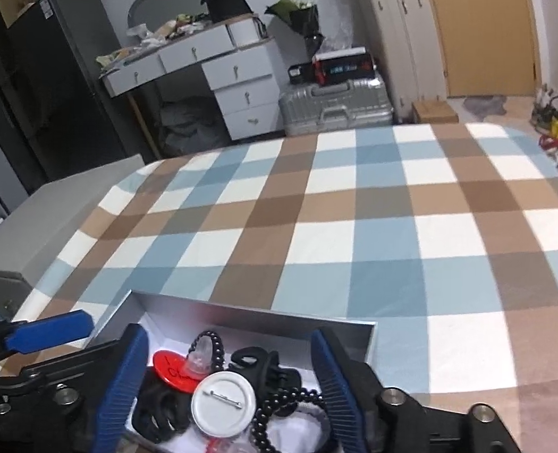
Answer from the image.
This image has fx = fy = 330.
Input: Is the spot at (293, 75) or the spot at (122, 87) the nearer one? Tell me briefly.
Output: Should be the spot at (293, 75).
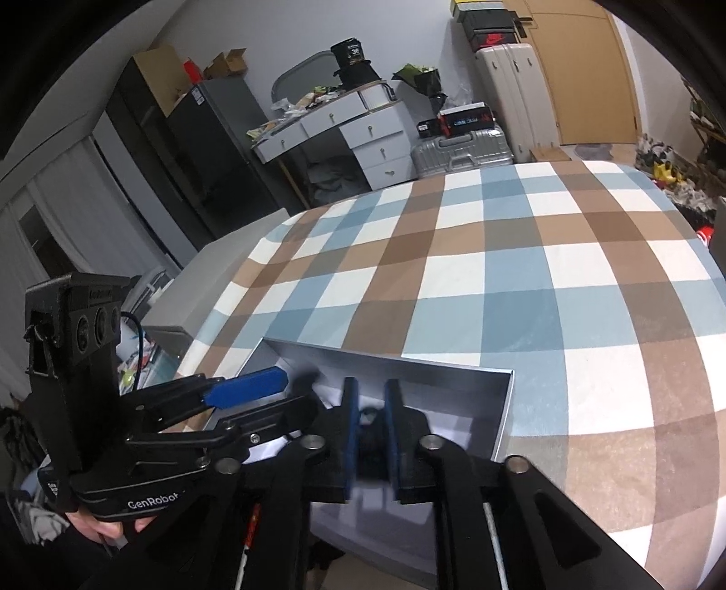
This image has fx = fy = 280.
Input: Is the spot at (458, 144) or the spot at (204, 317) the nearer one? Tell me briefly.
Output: Should be the spot at (204, 317).
